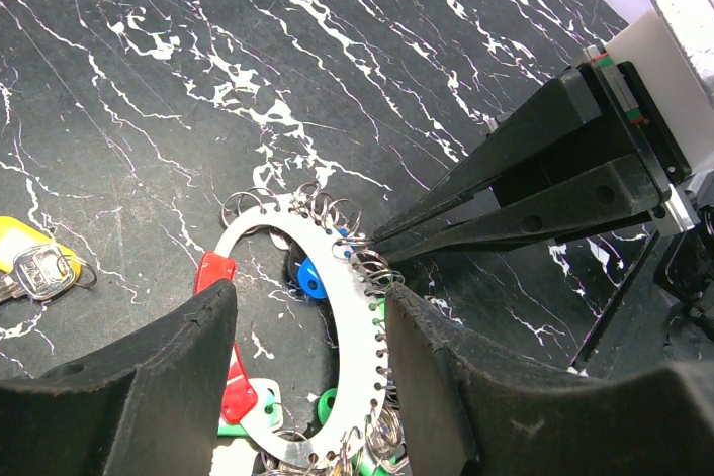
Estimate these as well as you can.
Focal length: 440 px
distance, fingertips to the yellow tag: 0.147 m
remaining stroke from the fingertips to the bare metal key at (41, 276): 0.028 m
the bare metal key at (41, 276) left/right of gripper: left
